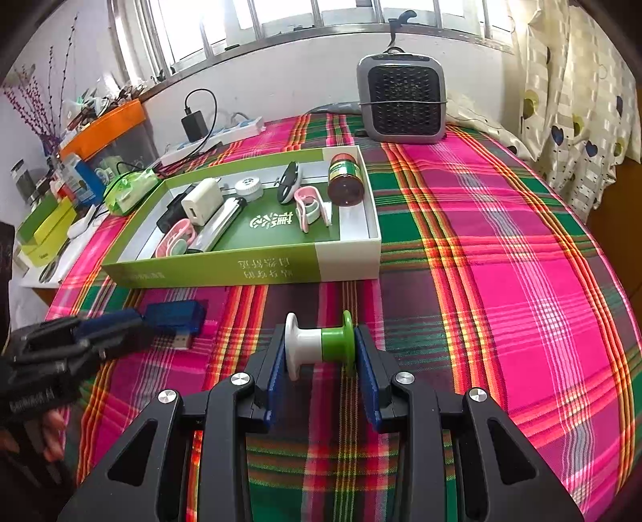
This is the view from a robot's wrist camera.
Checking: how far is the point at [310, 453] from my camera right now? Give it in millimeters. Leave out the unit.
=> 96
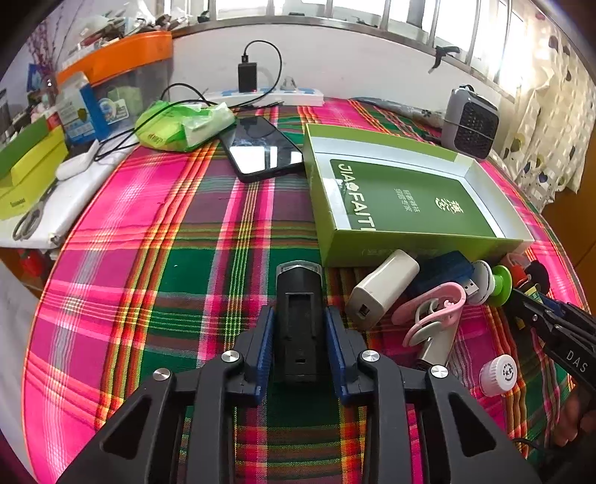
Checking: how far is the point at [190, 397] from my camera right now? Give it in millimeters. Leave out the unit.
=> 63
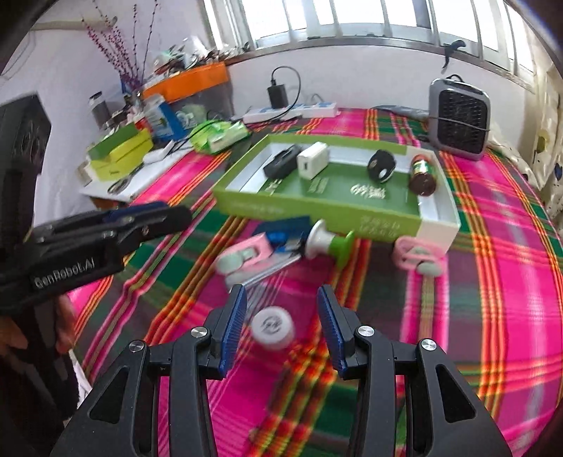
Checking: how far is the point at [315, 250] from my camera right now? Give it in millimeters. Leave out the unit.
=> 168
